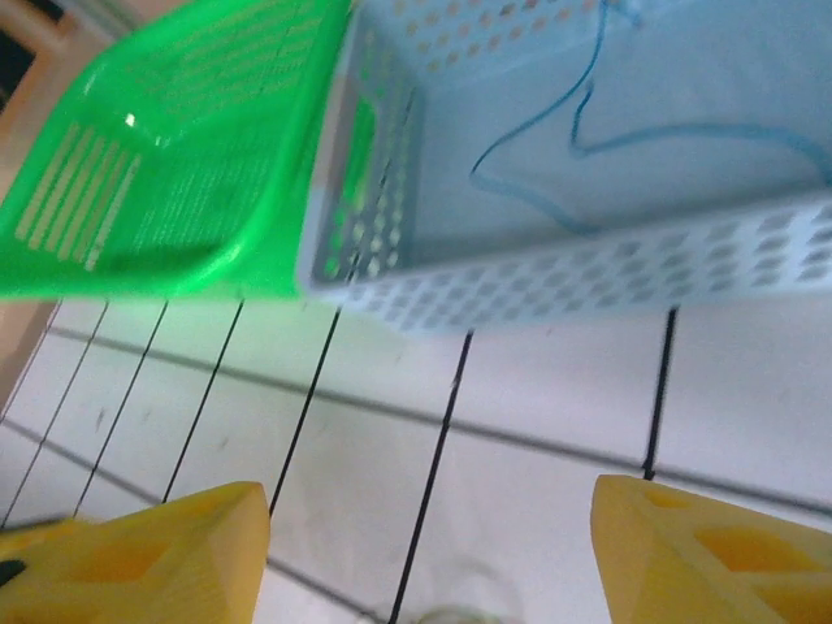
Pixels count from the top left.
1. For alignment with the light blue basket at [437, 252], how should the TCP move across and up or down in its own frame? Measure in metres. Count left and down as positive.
(-0.010, 0.031)
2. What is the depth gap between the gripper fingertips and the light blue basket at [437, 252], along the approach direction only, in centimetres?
22.8
